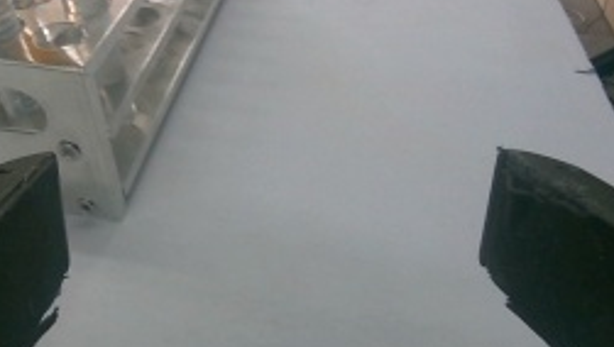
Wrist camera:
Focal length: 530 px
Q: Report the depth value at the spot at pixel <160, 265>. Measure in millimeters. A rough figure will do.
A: 199 mm
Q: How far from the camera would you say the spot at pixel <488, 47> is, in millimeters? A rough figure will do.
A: 329 mm
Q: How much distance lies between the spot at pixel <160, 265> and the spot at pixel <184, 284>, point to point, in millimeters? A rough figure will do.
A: 14 mm
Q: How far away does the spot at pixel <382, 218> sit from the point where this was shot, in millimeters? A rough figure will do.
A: 225 mm
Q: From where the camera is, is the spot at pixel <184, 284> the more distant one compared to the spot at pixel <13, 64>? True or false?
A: True
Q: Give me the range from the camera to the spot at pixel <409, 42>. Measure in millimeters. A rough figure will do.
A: 329 mm
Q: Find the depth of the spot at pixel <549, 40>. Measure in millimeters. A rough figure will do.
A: 338 mm
